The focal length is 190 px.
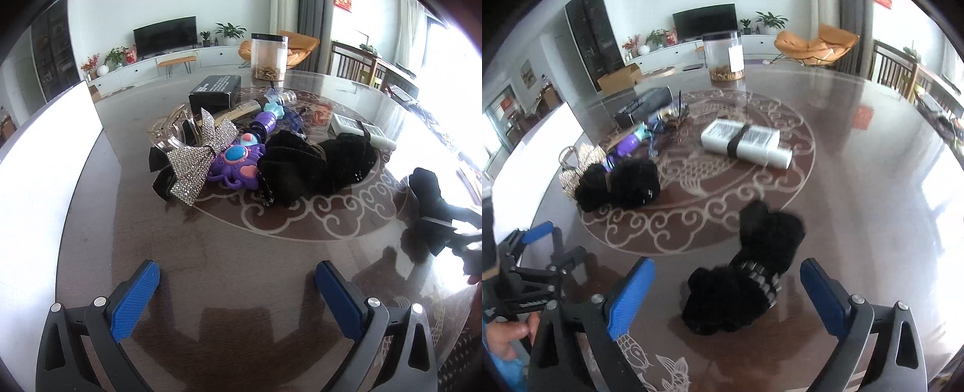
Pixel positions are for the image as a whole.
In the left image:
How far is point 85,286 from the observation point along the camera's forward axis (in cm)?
9.9

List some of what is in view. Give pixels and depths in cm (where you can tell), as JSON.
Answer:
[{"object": "black box", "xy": [215, 89], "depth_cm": 20.7}, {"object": "rhinestone bow", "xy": [192, 157], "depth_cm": 12.9}, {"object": "purple toy", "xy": [238, 163], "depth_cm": 14.1}, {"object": "white panel", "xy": [45, 169]}]

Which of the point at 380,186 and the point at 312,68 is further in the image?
the point at 312,68

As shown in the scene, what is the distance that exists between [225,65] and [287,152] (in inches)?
109.74

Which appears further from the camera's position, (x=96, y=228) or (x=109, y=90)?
(x=109, y=90)

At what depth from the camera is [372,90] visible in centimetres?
46.0

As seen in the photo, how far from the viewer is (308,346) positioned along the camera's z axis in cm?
8.4

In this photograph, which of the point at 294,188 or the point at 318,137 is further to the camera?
the point at 318,137

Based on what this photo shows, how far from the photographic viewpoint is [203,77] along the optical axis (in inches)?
14.31

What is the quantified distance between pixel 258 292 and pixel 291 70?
0.607m

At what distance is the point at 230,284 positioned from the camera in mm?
109

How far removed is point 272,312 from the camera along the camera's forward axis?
9.8 cm

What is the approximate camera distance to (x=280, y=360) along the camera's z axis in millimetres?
80

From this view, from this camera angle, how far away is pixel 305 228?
13.2 centimetres

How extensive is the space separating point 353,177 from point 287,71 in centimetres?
49.0

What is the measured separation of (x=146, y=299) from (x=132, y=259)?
0.042 metres

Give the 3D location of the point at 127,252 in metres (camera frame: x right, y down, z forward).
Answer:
(-0.081, 0.031, 0.119)

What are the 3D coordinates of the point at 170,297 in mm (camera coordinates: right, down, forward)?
(-41, 56, 102)
